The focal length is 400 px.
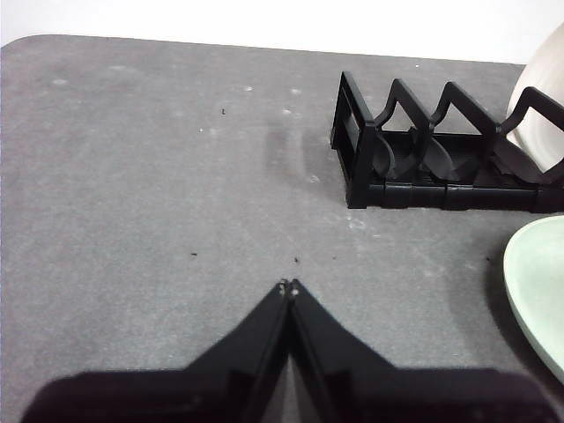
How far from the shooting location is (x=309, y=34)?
2.246 ft

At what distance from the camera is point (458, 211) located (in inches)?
13.64

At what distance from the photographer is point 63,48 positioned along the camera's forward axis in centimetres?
60.1

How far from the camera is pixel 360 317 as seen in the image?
0.247m

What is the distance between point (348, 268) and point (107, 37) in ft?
1.987

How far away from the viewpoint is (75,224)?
29.3cm

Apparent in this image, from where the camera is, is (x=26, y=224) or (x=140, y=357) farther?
(x=26, y=224)

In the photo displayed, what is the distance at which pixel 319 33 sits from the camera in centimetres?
68.5

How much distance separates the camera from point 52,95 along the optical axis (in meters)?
0.462

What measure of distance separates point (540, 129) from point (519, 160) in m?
0.063

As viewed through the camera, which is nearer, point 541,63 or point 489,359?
point 489,359

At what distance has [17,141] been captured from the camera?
37.7 cm

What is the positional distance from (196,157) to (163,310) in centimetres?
18.1

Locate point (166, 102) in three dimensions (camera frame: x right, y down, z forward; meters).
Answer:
(-0.145, -0.129, 0.474)

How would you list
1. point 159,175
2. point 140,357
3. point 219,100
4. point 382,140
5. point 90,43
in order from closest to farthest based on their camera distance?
point 140,357, point 159,175, point 382,140, point 219,100, point 90,43

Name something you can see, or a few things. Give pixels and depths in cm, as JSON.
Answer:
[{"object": "plate rack", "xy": [388, 150], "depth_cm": 36.7}, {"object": "green plate", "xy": [538, 282], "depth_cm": 27.4}]

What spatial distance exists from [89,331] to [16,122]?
0.952 ft

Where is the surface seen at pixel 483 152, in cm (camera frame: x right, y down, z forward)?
(16.0, -4.9, 33.0)
